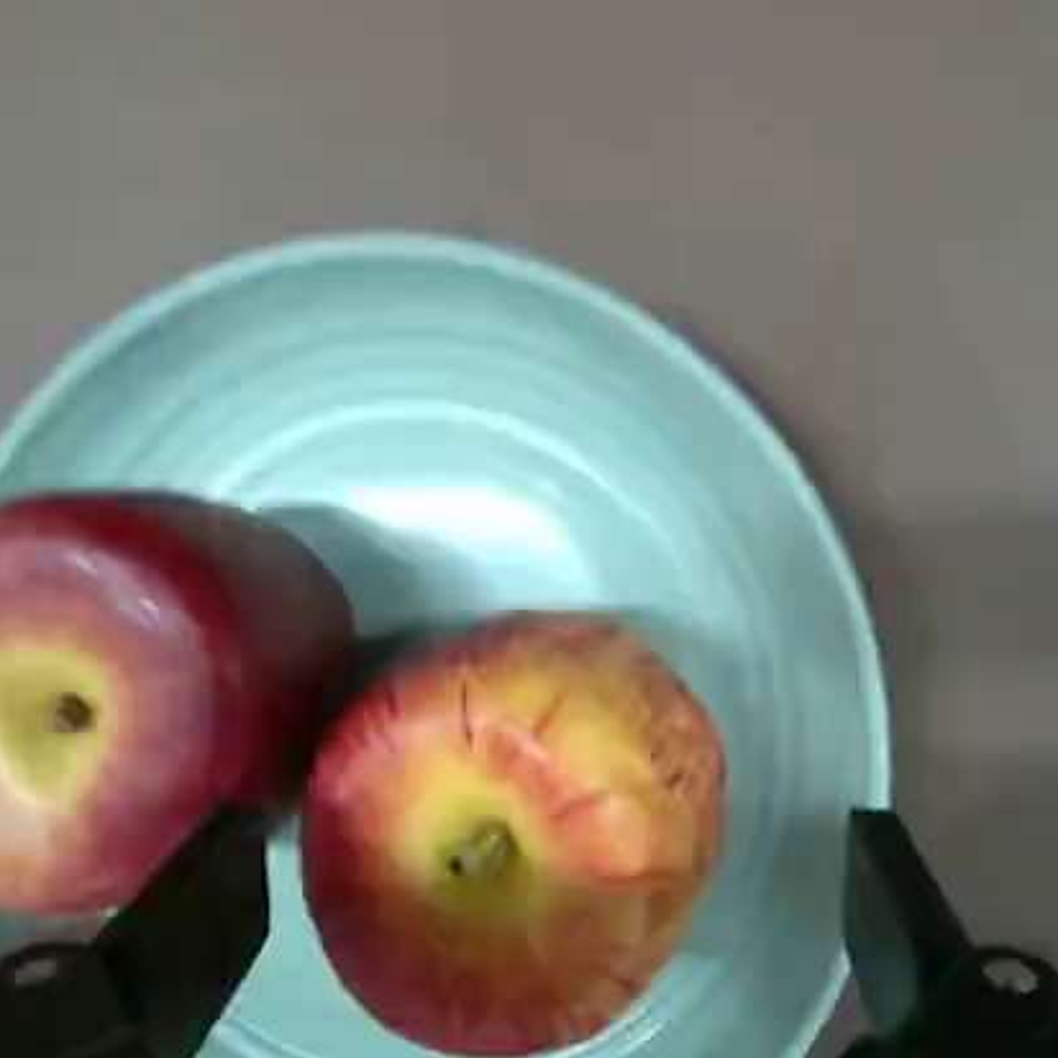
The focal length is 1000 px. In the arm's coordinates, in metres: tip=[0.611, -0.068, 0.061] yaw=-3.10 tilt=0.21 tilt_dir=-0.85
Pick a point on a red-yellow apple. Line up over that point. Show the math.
Red-yellow apple: pixel (516, 808)
Going straight down, the gripper lands at: (561, 823)
Gap right in the image ≈ -0.006 m
Gap up in the image ≈ 0.004 m
Image right, in the arm's axes = (cos(yaw), sin(yaw)) = (cos(-3.10), sin(-3.10)) = (-0.999, -0.042)
Image up, in the arm's axes = (-sin(yaw), cos(yaw)) = (0.042, -0.999)
Move = gap right * image right + gap up * image up = -0.006 * (-0.999, -0.042) + 0.004 * (0.042, -0.999) = (0.006, -0.004) m
New position = tip + move = (0.611, -0.068) + (0.006, -0.004) = (0.617, -0.072) m
Distance to move = sqrt(0.006^2 + (-0.004)^2) = 0.007 m
Lined up already (within 0.02 m)? 0.007 < 0.02, so yes
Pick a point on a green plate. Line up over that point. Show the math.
Green plate: pixel (482, 434)
Going straight down, the gripper lands at: (561, 823)
Gap right in the image ≈ -0.027 m
Gap up in the image ≈ 0.067 m
Image right, in the arm's axes = (cos(yaw), sin(yaw)) = (cos(-3.10), sin(-3.10)) = (-0.999, -0.042)
Image up, in the arm's axes = (-sin(yaw), cos(yaw)) = (0.042, -0.999)
Move = gap right * image right + gap up * image up = -0.027 * (-0.999, -0.042) + 0.067 * (0.042, -0.999) = (0.030, -0.066) m
New position = tip + move = (0.611, -0.068) + (0.030, -0.066) = (0.641, -0.134) m
Distance to move = sqrt(0.030^2 + (-0.066)^2) = 0.072 m
Lined up already (within 0.02 m)? 0.072 >= 0.02, so no
